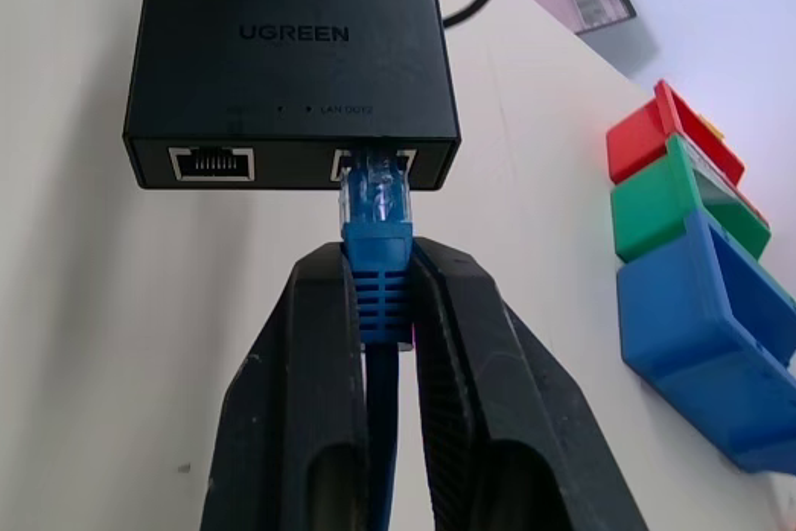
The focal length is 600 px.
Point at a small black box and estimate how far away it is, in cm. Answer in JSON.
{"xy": [285, 60], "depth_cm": 12.1}
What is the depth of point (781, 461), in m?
0.417
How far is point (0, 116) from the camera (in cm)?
23.3
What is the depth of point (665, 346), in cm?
39.4
